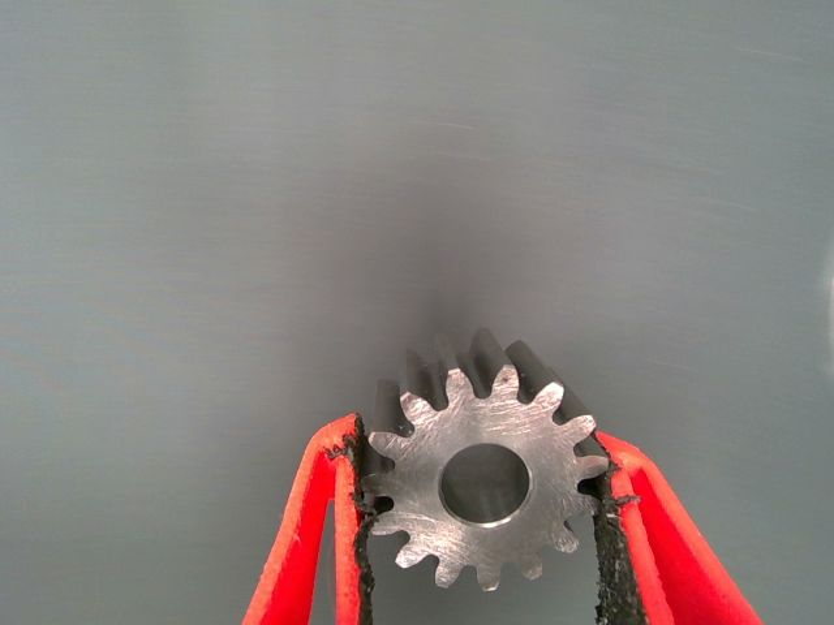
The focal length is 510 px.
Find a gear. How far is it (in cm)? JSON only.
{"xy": [485, 475], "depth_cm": 9.0}
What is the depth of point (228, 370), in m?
0.16
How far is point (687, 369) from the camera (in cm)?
16.6
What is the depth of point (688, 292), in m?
0.16
